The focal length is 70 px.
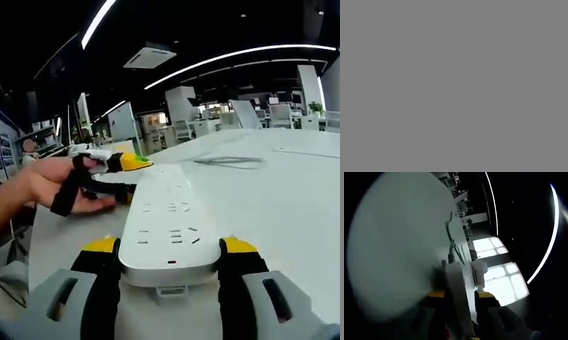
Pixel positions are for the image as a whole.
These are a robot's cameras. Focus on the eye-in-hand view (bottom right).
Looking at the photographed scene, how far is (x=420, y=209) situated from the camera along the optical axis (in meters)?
0.090

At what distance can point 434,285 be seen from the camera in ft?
0.325

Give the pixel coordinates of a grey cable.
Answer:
(451,248)

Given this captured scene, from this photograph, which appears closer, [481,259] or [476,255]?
[476,255]

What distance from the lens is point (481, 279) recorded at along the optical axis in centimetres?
107.4

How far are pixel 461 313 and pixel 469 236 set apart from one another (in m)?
3.378

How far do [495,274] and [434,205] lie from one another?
10.257 feet

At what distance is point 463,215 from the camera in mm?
2820

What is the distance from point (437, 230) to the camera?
0.153 metres

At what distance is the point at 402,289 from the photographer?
4.5 centimetres

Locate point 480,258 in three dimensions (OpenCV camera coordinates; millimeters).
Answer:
(1002, 101, 3545)

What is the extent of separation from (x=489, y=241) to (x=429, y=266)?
15.524ft

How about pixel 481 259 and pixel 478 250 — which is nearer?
pixel 481 259

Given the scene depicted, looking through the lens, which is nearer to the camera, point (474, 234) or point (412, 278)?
point (412, 278)

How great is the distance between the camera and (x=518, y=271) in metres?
2.376

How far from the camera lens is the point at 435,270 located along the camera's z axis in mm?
115

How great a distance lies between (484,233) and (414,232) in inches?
218.29

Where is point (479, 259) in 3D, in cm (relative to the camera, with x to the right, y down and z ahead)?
(94.7, 11.8, 354.2)
